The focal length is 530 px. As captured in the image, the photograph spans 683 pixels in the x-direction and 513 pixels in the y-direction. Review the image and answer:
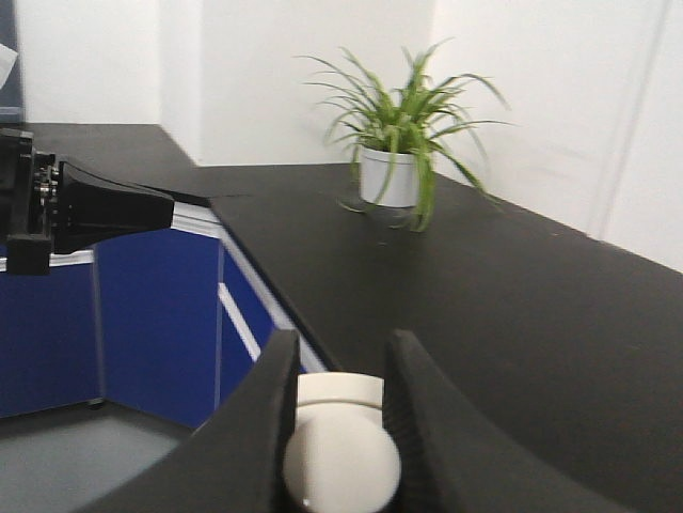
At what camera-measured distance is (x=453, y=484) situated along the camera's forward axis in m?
0.07

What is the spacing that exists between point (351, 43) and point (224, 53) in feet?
1.24

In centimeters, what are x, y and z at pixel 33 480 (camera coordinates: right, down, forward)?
(-81.5, 63.7, 140.3)

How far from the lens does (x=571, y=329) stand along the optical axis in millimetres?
772

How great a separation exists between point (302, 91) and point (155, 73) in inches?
31.31

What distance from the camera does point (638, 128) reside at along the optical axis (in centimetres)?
105.1

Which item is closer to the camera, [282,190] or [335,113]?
[282,190]

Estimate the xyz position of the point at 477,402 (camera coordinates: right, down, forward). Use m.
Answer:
(0.149, 0.179, 0.584)

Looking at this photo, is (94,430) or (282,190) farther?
(94,430)

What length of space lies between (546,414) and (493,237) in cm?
57.0

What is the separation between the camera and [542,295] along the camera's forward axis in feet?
2.86

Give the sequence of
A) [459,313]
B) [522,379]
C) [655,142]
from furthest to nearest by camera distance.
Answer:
[655,142] → [459,313] → [522,379]

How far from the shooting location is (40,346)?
1473mm

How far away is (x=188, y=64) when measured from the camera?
1.51 metres

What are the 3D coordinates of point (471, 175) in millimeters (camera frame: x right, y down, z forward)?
(326, -161, 1334)

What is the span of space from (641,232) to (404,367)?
1137 millimetres

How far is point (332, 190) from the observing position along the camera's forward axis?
134.0 centimetres

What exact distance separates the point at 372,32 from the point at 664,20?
794 mm

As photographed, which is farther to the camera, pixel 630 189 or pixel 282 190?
pixel 282 190

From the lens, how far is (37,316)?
1.44 metres

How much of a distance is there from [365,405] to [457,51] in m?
1.58

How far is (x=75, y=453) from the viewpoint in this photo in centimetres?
150.2

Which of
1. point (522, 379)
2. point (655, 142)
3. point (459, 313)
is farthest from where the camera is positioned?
point (655, 142)
